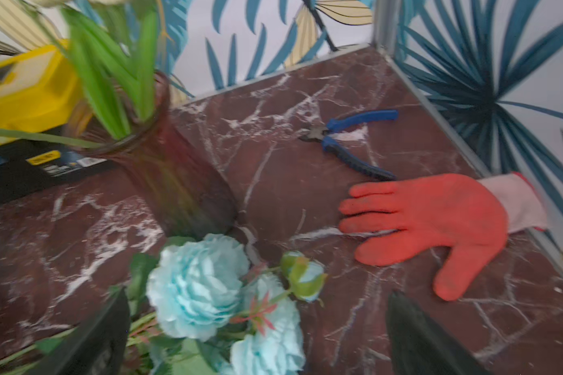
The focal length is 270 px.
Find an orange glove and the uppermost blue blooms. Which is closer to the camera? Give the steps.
Orange glove: at (432, 221), depth: about 31.9 cm
Uppermost blue blooms: at (196, 286), depth: about 20.6 cm
Depths: 20.6 < 31.9
Closer: uppermost blue blooms
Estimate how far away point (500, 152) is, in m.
0.368
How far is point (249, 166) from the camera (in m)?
0.445
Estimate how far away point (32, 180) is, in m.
0.490
